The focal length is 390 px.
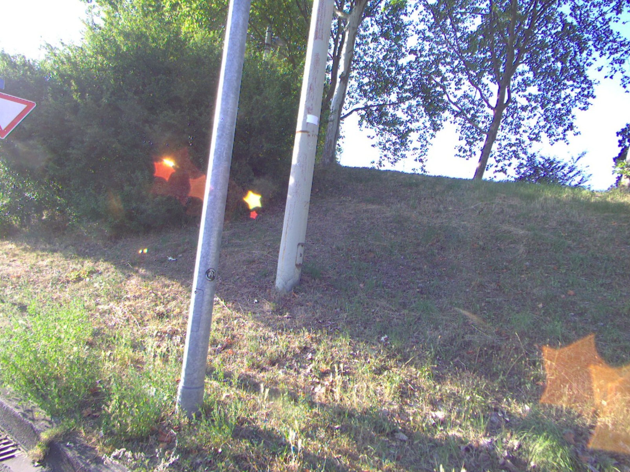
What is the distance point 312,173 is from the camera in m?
5.74

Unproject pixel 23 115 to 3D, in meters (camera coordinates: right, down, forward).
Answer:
(-5.09, -2.03, 6.79)

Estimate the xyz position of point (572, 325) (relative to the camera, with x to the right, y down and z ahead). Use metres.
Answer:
(3.12, 1.05, 4.73)

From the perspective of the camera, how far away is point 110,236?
8.60 metres

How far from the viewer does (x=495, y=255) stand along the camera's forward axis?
23.5 ft

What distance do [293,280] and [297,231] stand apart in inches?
26.8

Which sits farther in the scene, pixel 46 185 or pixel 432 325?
pixel 46 185

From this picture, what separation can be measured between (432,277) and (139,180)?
621 cm

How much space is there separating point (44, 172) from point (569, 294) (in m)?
11.2

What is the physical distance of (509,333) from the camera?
4.50 metres

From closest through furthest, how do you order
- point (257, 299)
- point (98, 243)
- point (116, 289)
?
point (257, 299), point (116, 289), point (98, 243)

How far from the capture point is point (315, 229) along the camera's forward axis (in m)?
8.60

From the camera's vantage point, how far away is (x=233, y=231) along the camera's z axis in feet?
28.5

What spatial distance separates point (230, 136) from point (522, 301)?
459 centimetres

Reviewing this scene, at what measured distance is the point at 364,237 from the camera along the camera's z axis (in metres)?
8.04

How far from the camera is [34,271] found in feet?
23.3

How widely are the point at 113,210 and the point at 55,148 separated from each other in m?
2.05

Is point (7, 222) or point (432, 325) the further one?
point (7, 222)

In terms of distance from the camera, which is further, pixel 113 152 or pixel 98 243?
pixel 113 152

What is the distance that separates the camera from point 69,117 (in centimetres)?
846

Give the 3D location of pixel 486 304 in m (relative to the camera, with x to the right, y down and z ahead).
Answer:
(2.35, 0.91, 5.34)

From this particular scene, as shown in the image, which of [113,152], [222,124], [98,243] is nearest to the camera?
[222,124]

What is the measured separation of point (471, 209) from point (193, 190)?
6633 mm
